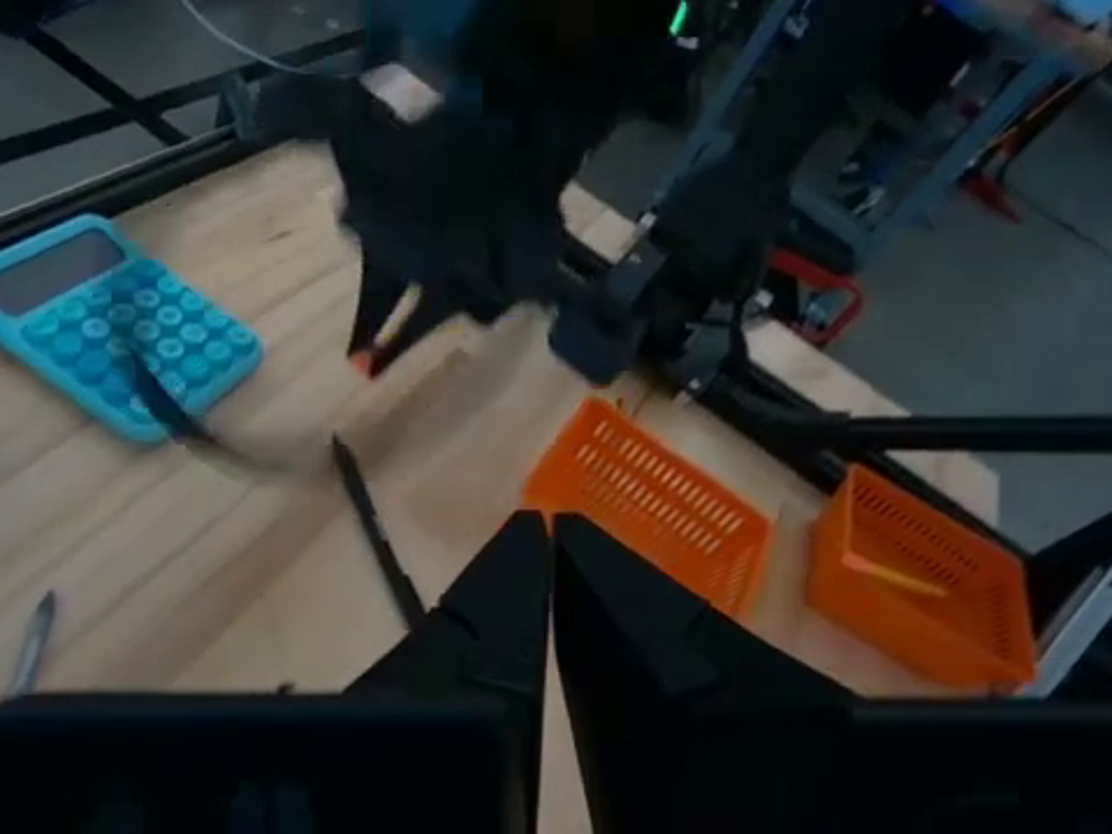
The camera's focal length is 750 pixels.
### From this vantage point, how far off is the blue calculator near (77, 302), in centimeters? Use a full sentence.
Looking through the camera, the blue calculator near (77, 302) is about 45.4 cm away.

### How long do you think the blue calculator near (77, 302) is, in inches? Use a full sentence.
The longest side of the blue calculator near (77, 302) is approximately 6.3 in.

